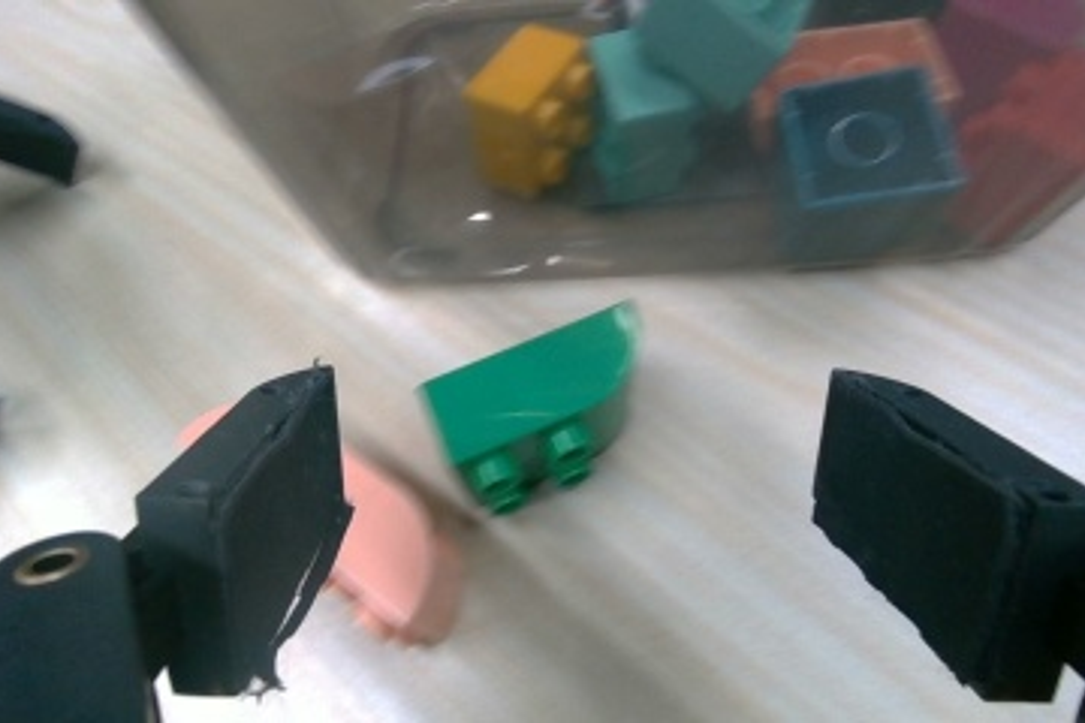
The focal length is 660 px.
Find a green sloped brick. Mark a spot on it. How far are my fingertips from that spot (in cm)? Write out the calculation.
Where the fingertips would meet: pixel (572, 399), depth ≈ 11.2 cm
Green sloped brick: pixel (537, 408), depth ≈ 13.1 cm
Ahead = object depth - fingertip depth = 13.1 - 11.2 = 1.9 cm
Right of the fingertips ≈ -0.5 cm
Down from the fingertips ≈ 0.3 cm
Straight-line distance = √(ahead² + right² + down²) = √(1.9² + (-0.5)² + 0.3²) = 2.0 cm
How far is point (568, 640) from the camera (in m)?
0.139
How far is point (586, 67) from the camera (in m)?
0.113
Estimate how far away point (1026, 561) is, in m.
0.062
